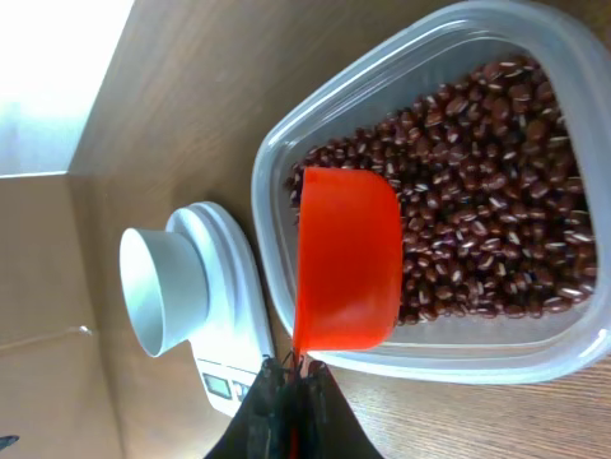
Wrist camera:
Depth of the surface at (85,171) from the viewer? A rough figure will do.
902 mm.
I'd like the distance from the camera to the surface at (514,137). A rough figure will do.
145 mm.
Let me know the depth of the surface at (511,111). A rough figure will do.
143 mm.
